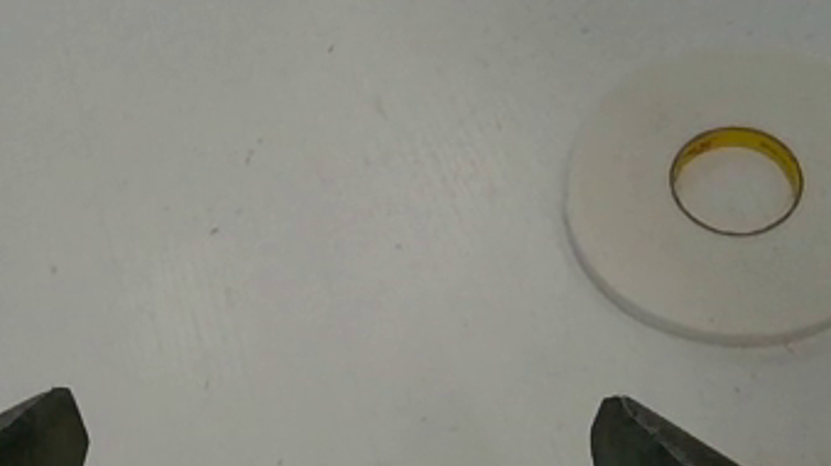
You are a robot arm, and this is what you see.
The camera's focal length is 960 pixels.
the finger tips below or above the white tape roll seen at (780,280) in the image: below
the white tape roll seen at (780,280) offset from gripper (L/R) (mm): 132 right
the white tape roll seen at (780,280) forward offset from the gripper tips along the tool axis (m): 0.12
